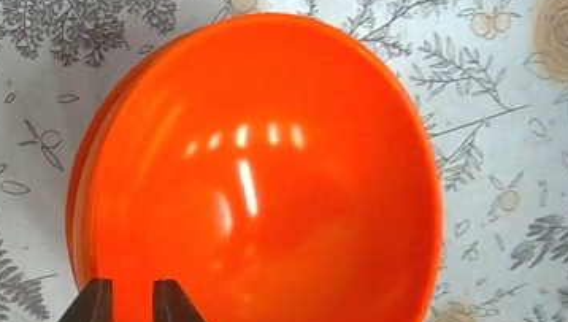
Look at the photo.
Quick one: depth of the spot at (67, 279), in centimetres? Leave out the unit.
23.3

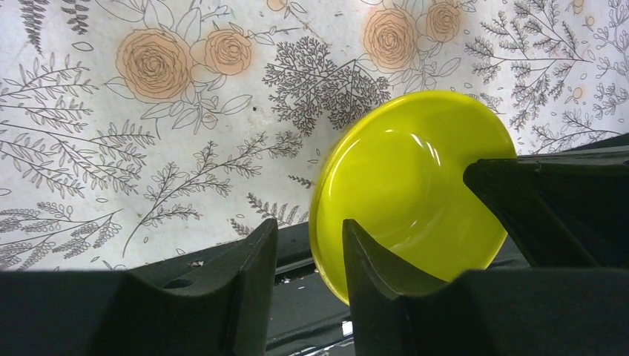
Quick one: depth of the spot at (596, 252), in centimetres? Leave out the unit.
12.6

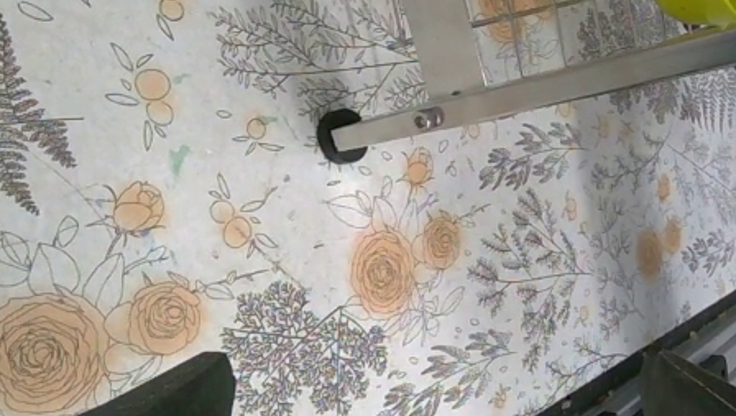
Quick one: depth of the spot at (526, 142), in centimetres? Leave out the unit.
40.6

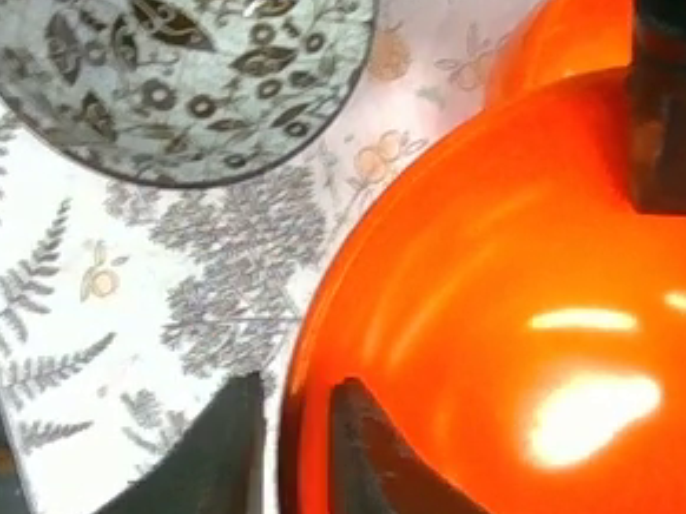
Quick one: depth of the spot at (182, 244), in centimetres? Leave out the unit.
32.2

